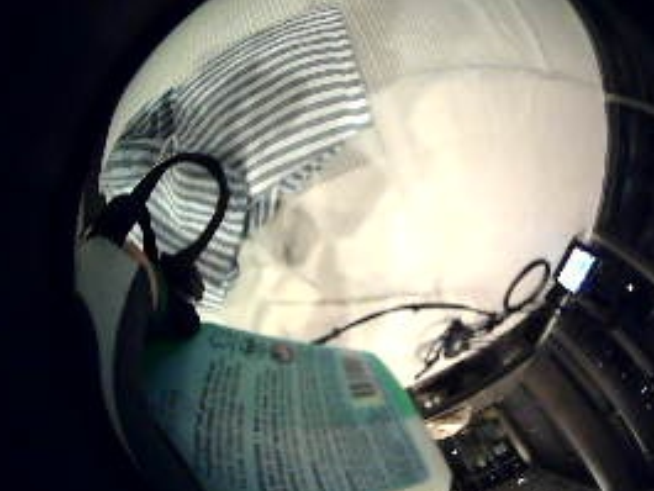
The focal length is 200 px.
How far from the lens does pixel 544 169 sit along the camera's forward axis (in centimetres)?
15.5

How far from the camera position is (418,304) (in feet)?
0.874

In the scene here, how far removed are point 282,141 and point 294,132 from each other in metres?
0.011

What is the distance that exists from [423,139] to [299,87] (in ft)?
0.432

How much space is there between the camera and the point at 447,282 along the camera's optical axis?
25.1cm

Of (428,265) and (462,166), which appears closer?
(462,166)

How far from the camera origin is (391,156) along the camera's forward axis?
184mm

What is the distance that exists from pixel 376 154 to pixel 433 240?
0.410 ft

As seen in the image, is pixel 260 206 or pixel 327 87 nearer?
pixel 327 87

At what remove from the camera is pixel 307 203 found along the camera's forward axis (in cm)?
21.3

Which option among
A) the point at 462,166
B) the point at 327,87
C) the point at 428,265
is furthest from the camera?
the point at 428,265

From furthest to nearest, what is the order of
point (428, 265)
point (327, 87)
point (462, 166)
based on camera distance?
point (428, 265)
point (462, 166)
point (327, 87)

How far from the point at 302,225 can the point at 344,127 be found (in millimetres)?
116

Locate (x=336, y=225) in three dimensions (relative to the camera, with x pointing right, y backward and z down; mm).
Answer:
(10, -221, -21)

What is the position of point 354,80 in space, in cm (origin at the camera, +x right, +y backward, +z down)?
(0.8, -11.1, -11.5)

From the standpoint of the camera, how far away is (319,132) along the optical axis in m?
0.133

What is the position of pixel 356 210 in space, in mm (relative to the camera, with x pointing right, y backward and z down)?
(31, -213, -37)

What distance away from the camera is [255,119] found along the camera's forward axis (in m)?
0.131

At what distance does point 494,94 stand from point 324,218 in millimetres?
249

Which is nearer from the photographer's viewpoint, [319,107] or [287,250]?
[319,107]

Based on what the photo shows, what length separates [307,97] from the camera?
12.0 cm

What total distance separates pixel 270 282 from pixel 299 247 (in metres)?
0.064

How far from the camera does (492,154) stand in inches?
6.51
